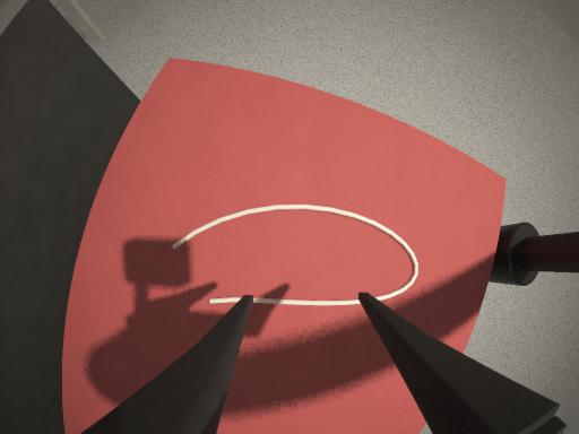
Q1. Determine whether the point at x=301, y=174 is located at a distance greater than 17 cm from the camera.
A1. yep

